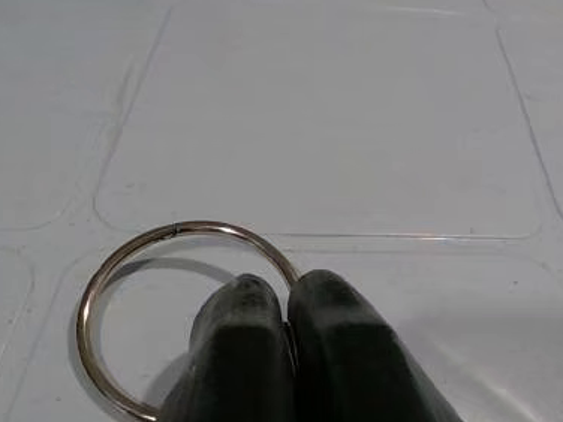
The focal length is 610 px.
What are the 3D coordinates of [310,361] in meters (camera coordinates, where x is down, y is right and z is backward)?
(0.018, 0.003, -0.072)

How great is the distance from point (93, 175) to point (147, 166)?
0.51 inches

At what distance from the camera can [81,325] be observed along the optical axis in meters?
0.115

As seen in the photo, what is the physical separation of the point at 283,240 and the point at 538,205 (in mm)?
66

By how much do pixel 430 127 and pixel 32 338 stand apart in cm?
11.8

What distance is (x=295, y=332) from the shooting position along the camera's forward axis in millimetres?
81

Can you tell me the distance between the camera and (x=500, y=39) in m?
0.216

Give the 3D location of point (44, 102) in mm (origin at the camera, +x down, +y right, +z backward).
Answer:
(-30, -66, -167)

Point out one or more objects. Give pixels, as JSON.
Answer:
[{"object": "key ring", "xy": [131, 306]}]

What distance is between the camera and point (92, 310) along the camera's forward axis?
119 mm

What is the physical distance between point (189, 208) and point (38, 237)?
0.033 meters

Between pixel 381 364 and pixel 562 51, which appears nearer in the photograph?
pixel 381 364

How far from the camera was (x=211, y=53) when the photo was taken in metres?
0.193

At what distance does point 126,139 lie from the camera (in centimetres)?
15.5

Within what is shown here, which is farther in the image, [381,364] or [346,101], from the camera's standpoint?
[346,101]

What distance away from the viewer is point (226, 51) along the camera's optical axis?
194mm

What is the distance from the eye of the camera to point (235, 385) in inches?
2.47

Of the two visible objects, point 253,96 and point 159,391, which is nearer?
point 159,391
